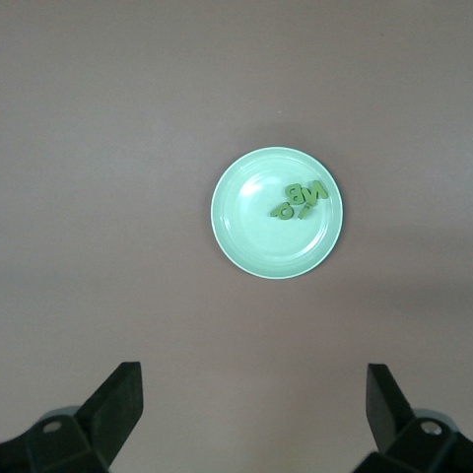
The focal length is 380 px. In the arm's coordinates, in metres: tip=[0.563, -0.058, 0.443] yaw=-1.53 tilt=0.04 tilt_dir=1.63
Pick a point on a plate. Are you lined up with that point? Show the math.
Plate: at (271, 246)
Where the gripper would land: (282, 255)
Gap right in the image ≈ -0.017 m
Gap up in the image ≈ 0.014 m
Image right, in the arm's axes = (cos(yaw), sin(yaw)) = (cos(-1.53), sin(-1.53)) = (0.041, -0.999)
Image up, in the arm's axes = (-sin(yaw), cos(yaw)) = (0.999, 0.041)
Move = gap right × image right + gap up × image up = -0.017 × (0.041, -0.999) + 0.014 × (0.999, 0.041) = (0.013, 0.018) m
New position = tip + move = (0.563, -0.058) + (0.013, 0.018) = (0.576, -0.040) m
Distance to move = √(0.013² + 0.018²) = 0.022 m
Lined up (within 0.02 m)? 0.022 ≥ 0.02, so no
